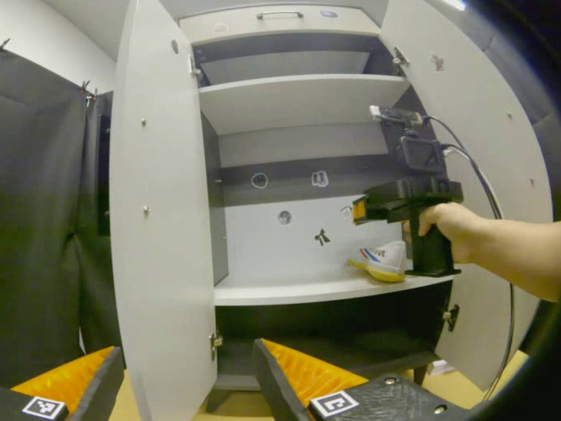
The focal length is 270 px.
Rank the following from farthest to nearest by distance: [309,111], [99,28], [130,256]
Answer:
[99,28], [309,111], [130,256]

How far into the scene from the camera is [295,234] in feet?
2.239

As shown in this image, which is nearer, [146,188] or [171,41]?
[146,188]

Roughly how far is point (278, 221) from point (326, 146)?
10.72 inches

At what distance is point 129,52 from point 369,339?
30.36 inches

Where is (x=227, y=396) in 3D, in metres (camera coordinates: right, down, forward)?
(-0.066, 0.448, 0.420)

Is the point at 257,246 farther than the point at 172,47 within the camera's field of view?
Yes

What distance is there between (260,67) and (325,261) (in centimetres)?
65.6

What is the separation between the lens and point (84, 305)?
714 mm

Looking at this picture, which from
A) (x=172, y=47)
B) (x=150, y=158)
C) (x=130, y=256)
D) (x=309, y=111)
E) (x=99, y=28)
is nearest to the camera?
(x=130, y=256)

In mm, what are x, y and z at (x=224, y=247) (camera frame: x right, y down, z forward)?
(-140, 106, 642)

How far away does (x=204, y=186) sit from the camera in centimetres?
44.8

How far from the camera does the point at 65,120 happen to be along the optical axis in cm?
81.2

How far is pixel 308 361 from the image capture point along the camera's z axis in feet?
0.404

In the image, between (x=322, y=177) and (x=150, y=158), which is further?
(x=322, y=177)

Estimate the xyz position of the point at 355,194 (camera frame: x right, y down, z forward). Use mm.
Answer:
(209, -49, 697)

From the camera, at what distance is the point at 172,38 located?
1.265ft

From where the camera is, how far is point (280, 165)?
2.267 ft

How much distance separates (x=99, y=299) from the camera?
28.66 inches

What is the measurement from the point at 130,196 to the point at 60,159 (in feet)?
3.060

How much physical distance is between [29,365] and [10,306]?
0.275 m

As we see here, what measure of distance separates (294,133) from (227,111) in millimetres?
199

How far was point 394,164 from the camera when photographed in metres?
0.691
